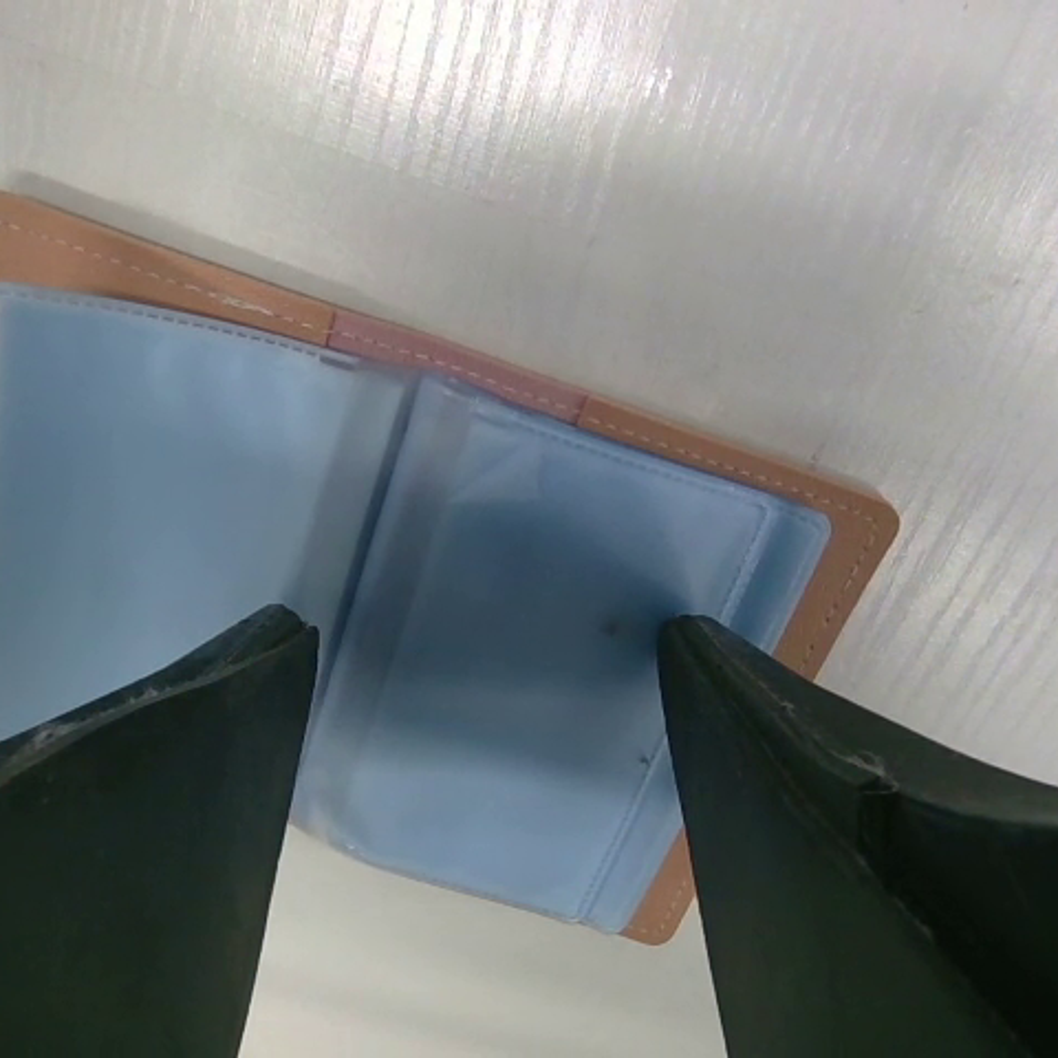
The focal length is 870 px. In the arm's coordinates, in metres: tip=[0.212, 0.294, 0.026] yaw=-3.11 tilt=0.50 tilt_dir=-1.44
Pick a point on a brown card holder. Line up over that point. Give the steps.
Brown card holder: at (12, 241)
Spot straight below the gripper: (486, 621)
Offset right in the picture ≈ -0.075 m
Offset up in the picture ≈ 0.063 m
Picture right, in the arm's axes = (cos(yaw), sin(yaw)) = (cos(-3.11), sin(-3.11)) = (-1.000, -0.032)
Picture up, in the arm's axes = (-sin(yaw), cos(yaw)) = (0.032, -1.000)
Move = offset right × picture right + offset up × picture up = -0.075 × (-1.000, -0.032) + 0.063 × (0.032, -1.000) = (0.077, -0.061) m
Goal = tip + move = (0.212, 0.294) + (0.077, -0.061) = (0.289, 0.233) m
Distance to move = √(0.077² + (-0.061)²) = 0.098 m
Already lined up (within 0.02 m)? 0.098 ≥ 0.02, so no
